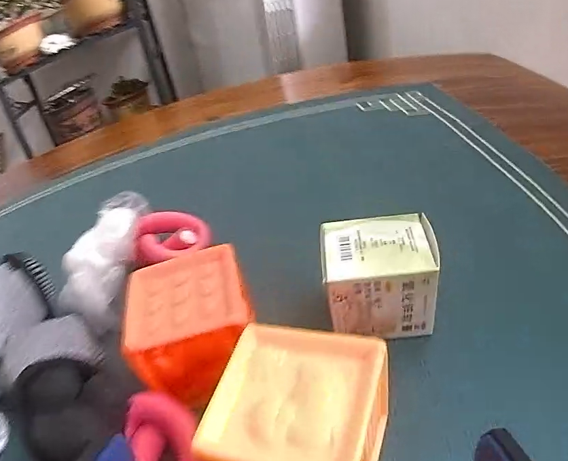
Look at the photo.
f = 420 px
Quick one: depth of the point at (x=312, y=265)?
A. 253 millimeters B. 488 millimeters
A
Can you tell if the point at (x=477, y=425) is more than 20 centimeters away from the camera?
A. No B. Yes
A
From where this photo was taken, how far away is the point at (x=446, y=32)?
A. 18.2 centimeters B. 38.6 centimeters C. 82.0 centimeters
C
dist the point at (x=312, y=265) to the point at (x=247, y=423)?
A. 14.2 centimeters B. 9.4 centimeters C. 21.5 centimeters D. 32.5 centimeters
A
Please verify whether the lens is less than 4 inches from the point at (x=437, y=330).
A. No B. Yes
A
